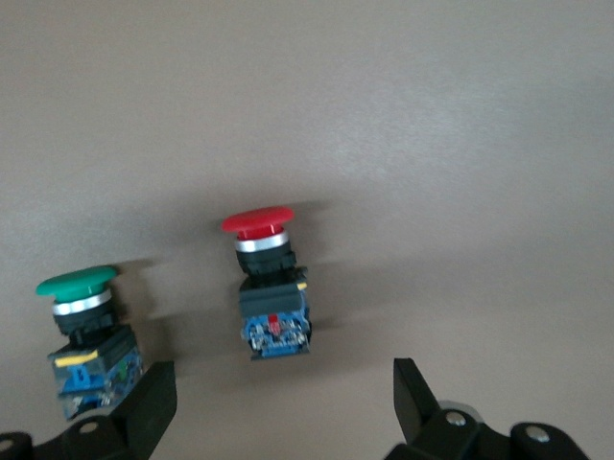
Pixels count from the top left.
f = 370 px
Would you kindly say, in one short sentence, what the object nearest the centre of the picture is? It is a push button with a red mushroom-shaped top.
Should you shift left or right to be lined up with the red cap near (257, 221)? left
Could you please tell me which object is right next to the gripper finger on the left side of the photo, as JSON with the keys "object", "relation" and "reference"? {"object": "green-topped push button", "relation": "next to", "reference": "left gripper finger"}
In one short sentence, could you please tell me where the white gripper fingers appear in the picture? The gripper fingers are actually black, and they appear at the bottom left and bottom right.
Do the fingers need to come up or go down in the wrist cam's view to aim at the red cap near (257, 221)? up
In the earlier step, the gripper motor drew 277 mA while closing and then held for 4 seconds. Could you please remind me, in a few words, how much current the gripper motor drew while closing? It drew 277 mA.
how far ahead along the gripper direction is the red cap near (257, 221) 38 millimetres
